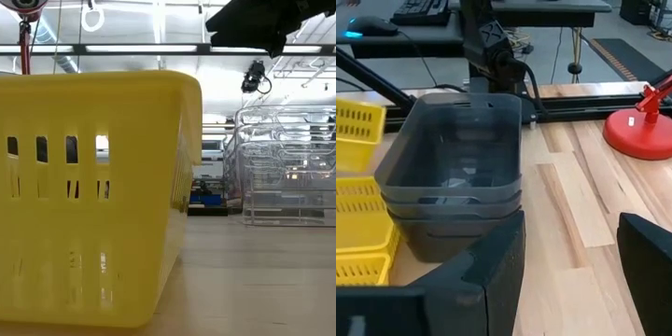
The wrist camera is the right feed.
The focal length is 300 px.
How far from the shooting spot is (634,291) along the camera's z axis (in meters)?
0.09

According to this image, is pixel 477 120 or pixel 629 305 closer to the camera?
pixel 629 305

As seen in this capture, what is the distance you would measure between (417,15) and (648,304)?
1.01 m

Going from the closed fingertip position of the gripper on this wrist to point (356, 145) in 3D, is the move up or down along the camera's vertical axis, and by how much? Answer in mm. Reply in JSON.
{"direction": "up", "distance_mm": 48}

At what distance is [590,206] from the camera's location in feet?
1.40

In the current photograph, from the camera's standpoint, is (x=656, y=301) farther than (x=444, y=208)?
No

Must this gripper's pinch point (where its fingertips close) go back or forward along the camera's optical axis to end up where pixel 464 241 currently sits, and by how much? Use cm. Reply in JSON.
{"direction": "forward", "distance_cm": 23.1}

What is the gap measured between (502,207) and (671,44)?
13.923ft

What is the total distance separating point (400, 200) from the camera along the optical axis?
0.30 meters

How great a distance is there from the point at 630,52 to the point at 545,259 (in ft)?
11.91

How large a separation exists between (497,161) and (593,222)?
178mm

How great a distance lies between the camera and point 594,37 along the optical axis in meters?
3.76

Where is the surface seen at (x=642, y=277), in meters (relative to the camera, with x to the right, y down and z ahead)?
(0.039, 0.031, 0.081)

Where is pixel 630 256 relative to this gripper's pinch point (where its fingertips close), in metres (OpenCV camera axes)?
(0.013, 0.008, -0.018)

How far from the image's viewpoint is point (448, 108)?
0.45 m

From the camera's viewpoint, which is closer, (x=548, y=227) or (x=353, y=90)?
(x=548, y=227)

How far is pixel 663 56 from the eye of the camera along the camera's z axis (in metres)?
3.25

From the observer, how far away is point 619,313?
0.995ft

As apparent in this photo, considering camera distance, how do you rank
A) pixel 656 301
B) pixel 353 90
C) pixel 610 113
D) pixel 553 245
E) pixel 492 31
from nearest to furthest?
pixel 656 301 < pixel 553 245 < pixel 492 31 < pixel 610 113 < pixel 353 90

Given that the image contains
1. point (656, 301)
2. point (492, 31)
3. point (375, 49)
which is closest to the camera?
point (656, 301)

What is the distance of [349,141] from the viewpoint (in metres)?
0.40

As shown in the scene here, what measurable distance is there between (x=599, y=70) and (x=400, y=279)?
2.99 metres

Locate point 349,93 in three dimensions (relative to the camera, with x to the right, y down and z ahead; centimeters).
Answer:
(-33.5, -16.3, 71.9)

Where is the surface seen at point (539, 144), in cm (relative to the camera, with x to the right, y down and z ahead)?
(6.6, -4.4, 55.4)

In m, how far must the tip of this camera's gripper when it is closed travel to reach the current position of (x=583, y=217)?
0.32

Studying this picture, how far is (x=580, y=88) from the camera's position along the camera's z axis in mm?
724

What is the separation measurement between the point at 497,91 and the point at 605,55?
3108 mm
